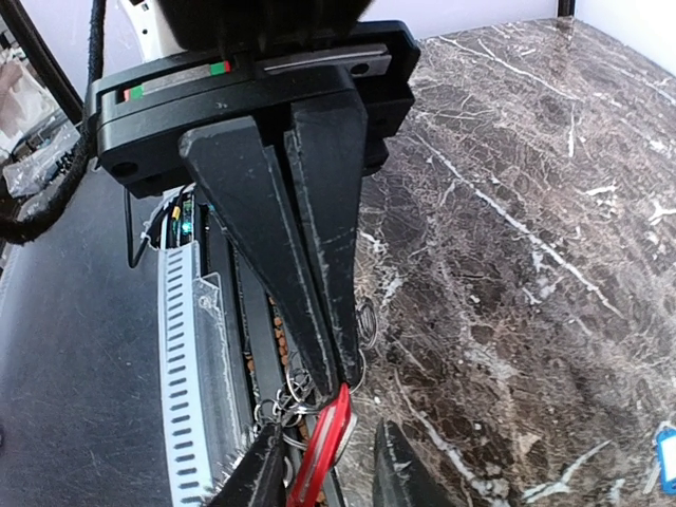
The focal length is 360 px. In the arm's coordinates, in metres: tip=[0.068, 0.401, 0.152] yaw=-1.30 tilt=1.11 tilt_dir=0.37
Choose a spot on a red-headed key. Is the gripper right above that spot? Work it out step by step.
Red-headed key: at (334, 417)
Where the gripper would land: (329, 438)
Offset right in the picture ≈ 0.005 m
Offset up in the picture ≈ 0.003 m
Picture right, in the arm's axes = (cos(yaw), sin(yaw)) = (cos(-1.30), sin(-1.30)) = (0.267, -0.964)
Picture up, in the arm's axes = (-sin(yaw), cos(yaw)) = (0.964, 0.267)
Move = offset right × picture right + offset up × picture up = 0.005 × (0.267, -0.964) + 0.003 × (0.964, 0.267) = (0.004, -0.004) m
Goal = tip + move = (0.068, 0.401) + (0.004, -0.004) = (0.072, 0.397) m
Distance to move = √(0.004² + (-0.004)²) = 0.006 m
Lined up (within 0.02 m)? 0.006 < 0.02, so yes
